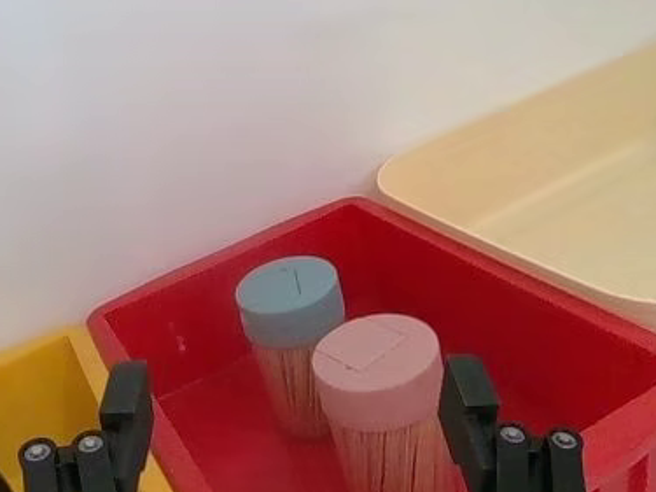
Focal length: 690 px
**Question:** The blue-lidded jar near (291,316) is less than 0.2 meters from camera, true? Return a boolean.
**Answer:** False

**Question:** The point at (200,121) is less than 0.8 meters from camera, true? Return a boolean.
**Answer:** True

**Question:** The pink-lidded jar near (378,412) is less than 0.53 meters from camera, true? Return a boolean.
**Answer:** True

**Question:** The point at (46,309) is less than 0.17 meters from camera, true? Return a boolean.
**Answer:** False

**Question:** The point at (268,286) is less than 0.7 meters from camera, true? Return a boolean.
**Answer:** True

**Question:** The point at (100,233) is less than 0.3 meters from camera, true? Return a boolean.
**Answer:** False

